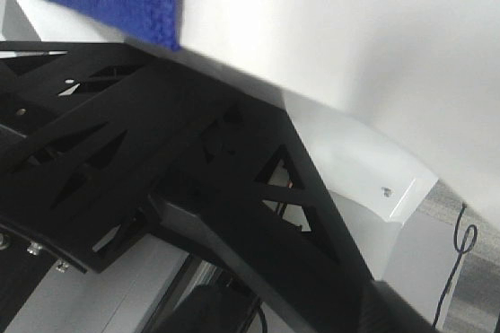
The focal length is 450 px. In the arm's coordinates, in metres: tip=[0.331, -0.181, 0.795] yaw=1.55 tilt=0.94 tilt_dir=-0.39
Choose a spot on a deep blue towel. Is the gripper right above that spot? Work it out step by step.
Deep blue towel: at (148, 20)
Going straight down, the gripper lands at: (344, 194)
Gap right in the picture ~ -0.054 m
Gap up in the picture ~ 0.044 m
Picture right, in the arm's axes = (cos(yaw), sin(yaw)) = (cos(1.55), sin(1.55)) = (0.021, 1.000)
Picture up, in the arm's axes = (-sin(yaw), cos(yaw)) = (-1.000, 0.021)
Move = gap right * picture right + gap up * picture up = -0.054 * (0.021, 1.000) + 0.044 * (-1.000, 0.021) = (-0.045, -0.053) m
Target = tip + move = (0.331, -0.181) + (-0.045, -0.053) = (0.286, -0.234) m
Distance to move = sqrt((-0.045)**2 + (-0.053)**2) = 0.070 m
Lined up (within 0.02 m)? 0.070 >= 0.02, so no
